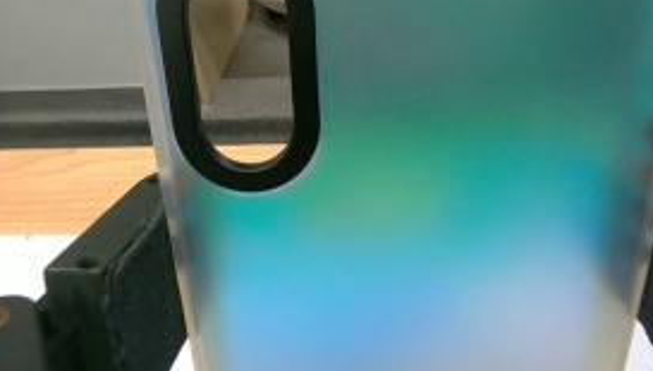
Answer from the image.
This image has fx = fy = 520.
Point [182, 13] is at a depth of 6.1 cm.
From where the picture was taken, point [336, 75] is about 6.0 cm away.
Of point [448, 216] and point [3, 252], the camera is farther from point [3, 252].
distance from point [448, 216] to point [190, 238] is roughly 3.6 cm
